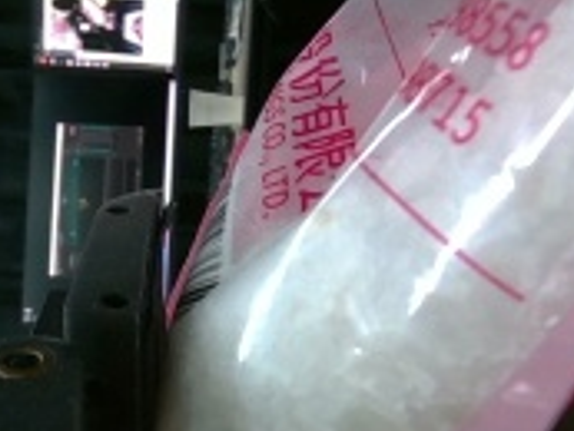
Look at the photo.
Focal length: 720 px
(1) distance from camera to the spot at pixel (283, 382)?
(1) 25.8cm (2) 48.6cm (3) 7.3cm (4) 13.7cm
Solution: 3
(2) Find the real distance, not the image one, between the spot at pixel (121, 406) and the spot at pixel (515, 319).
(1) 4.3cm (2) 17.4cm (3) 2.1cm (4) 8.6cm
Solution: 1
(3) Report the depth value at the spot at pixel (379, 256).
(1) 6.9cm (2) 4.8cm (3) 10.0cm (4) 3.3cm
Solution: 1
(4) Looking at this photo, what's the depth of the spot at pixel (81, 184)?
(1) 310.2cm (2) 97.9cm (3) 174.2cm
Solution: 3
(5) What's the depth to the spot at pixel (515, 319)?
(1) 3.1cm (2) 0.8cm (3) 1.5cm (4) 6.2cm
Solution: 4
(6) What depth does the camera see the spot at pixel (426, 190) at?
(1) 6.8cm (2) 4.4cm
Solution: 1
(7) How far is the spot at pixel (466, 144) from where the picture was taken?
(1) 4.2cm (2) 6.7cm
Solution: 2
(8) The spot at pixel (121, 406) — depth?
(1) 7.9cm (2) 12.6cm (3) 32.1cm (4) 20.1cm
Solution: 1
